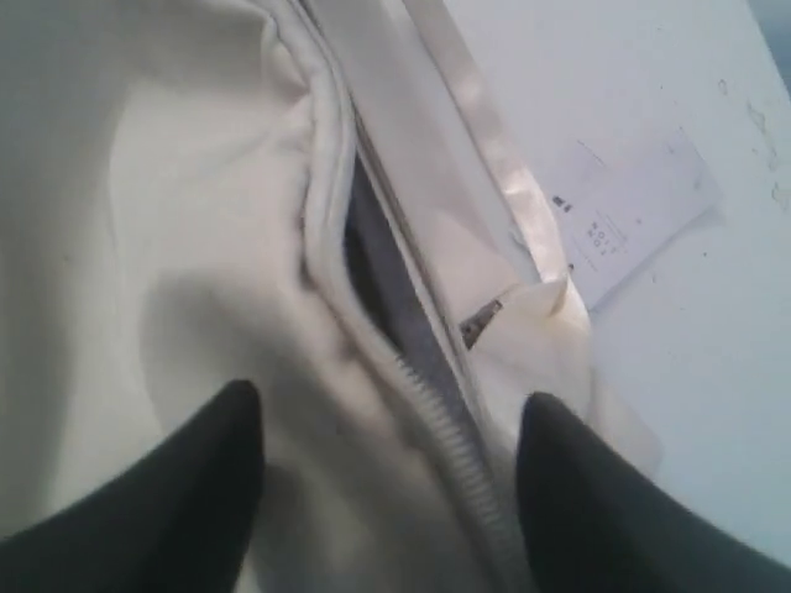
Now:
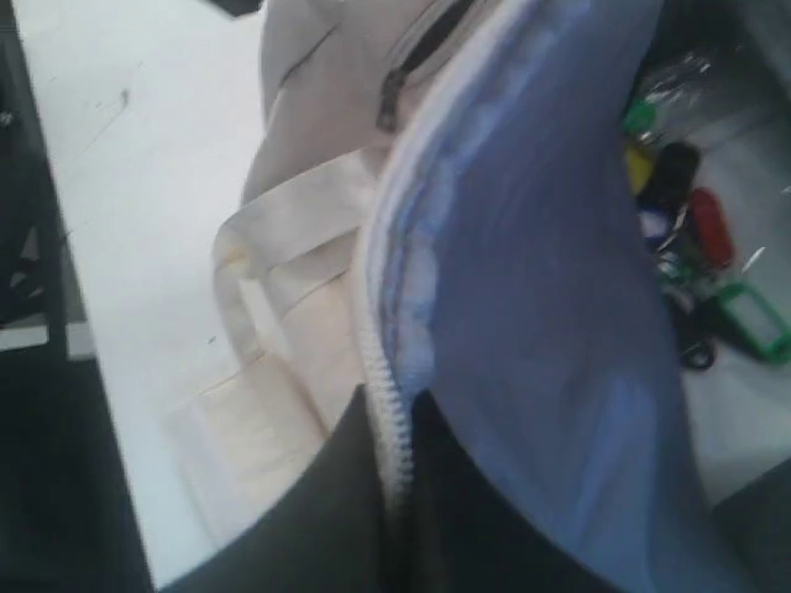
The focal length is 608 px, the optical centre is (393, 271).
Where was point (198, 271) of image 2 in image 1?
out of view
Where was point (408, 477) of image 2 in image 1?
on the gripper
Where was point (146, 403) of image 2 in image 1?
out of view
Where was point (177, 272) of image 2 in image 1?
out of view
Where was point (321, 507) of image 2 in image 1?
on the gripper
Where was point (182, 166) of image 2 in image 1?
out of view
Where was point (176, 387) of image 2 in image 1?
out of view
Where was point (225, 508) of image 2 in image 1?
out of view
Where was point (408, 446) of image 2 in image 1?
on the gripper
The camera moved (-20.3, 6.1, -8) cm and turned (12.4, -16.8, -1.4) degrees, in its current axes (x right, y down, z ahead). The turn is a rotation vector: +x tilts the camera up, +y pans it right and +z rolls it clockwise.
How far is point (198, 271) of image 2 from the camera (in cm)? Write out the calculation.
In image 1: out of view, so can't triangulate
Depth ~ 42.8 cm
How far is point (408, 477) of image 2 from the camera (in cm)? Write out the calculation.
In image 1: it moves with the camera, so can't triangulate
Depth ~ 8.6 cm
